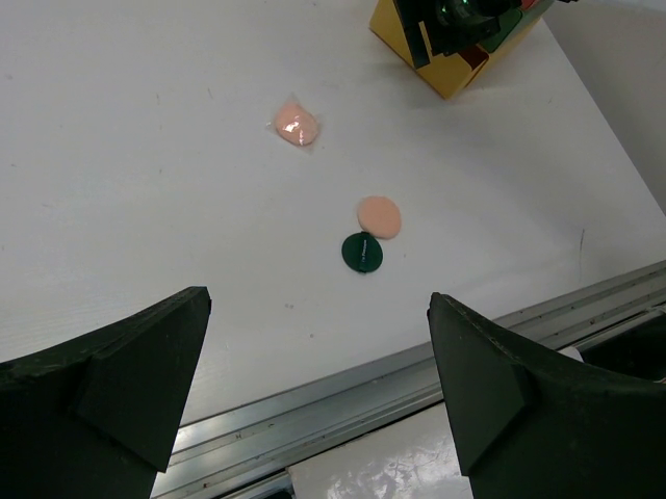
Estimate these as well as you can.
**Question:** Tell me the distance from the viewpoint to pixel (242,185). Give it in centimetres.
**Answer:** 48.4 centimetres

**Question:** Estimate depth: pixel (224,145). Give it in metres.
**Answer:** 0.497 metres

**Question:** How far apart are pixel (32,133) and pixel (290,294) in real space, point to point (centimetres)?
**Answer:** 32.5 centimetres

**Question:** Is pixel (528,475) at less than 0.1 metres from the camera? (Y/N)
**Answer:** Y

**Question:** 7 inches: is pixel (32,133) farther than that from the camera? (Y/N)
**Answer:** Y

